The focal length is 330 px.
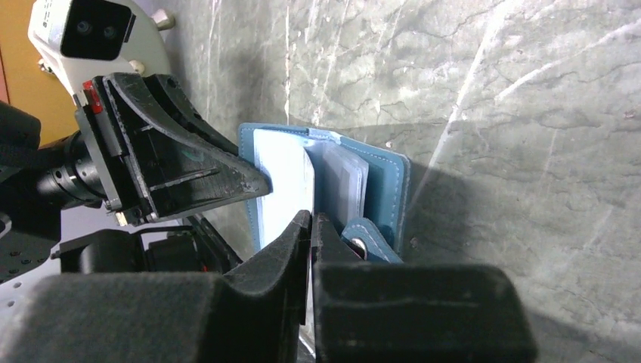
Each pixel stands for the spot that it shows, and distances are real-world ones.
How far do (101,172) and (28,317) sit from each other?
8.48 inches

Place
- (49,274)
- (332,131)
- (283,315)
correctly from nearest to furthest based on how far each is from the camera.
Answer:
(283,315), (332,131), (49,274)

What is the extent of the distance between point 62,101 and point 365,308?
44.6 centimetres

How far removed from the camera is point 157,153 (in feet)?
0.729

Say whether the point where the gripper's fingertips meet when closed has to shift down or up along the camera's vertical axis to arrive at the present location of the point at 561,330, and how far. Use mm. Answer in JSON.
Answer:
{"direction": "down", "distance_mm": 26}

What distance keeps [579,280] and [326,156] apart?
0.110m

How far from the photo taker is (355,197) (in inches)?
5.65

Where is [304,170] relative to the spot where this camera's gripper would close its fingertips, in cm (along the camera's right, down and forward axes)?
(-0.6, -2.4, 2.7)

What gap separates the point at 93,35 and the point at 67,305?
0.807 ft

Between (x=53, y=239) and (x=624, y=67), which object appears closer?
(x=624, y=67)

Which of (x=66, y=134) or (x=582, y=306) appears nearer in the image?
(x=582, y=306)

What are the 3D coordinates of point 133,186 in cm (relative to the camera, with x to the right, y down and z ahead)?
(-13.2, 0.5, 22.3)

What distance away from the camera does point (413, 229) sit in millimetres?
139

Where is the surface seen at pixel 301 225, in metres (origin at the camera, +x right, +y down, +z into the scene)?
(-0.009, 0.018, 0.127)

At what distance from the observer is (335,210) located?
0.161 metres

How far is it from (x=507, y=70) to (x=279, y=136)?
126 mm

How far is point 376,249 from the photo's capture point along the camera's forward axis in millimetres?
119

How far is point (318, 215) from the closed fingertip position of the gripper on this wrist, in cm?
0.3

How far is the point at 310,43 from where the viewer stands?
0.602 feet

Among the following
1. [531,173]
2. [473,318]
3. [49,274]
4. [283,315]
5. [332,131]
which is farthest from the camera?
[49,274]

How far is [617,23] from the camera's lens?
0.255 ft

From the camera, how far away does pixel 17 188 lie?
0.795ft

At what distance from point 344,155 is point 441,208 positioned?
4.9cm

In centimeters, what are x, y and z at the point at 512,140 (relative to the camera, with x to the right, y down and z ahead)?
(5.8, -1.2, 10.1)

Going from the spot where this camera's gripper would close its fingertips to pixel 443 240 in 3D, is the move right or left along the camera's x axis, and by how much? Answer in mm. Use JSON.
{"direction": "right", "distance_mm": 51}

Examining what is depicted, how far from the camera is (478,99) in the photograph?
4.25 inches
